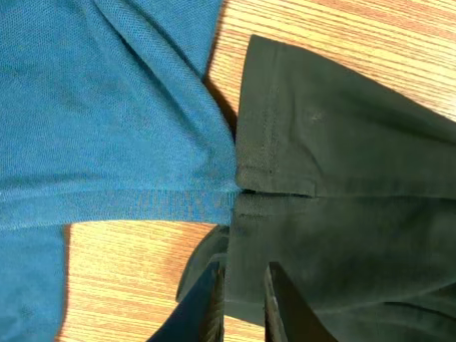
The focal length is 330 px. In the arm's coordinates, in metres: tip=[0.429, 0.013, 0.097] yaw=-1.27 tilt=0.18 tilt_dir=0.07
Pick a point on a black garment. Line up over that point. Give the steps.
Black garment: at (405, 216)
Where the gripper would land: (239, 180)
Gap right in the picture ≈ 0.101 m
Gap up in the picture ≈ -0.027 m
Picture right, in the arm's axes = (cos(yaw), sin(yaw)) = (cos(-1.27), sin(-1.27)) = (0.296, -0.955)
Picture up, in the arm's axes = (-sin(yaw), cos(yaw)) = (0.955, 0.296)
Move = gap right * picture right + gap up * picture up = 0.101 * (0.296, -0.955) + (-0.027) * (0.955, 0.296) = (0.004, -0.104) m
New position = tip + move = (0.429, 0.013) + (0.004, -0.104) = (0.433, -0.091) m
Length of the move = sqrt(0.004^2 + (-0.104)^2) = 0.104 m
Lined up to begin with (within 0.02 m)? 0.104 >= 0.02, so no
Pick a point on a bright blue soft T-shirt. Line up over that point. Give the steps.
Bright blue soft T-shirt: at (78, 135)
Where the gripper would land: (239, 180)
Gap right in the picture ≈ -0.088 m
Gap up in the picture ≈ 0.022 m
Picture right, in the arm's axes = (cos(yaw), sin(yaw)) = (cos(-1.27), sin(-1.27)) = (0.296, -0.955)
Picture up, in the arm's axes = (-sin(yaw), cos(yaw)) = (0.955, 0.296)
Move = gap right * picture right + gap up * picture up = -0.088 * (0.296, -0.955) + 0.022 * (0.955, 0.296) = (-0.005, 0.091) m
New position = tip + move = (0.429, 0.013) + (-0.005, 0.091) = (0.424, 0.104) m
Length of the move = sqrt((-0.005)^2 + 0.091^2) = 0.091 m
Lined up to begin with (within 0.02 m)? 0.091 >= 0.02, so no
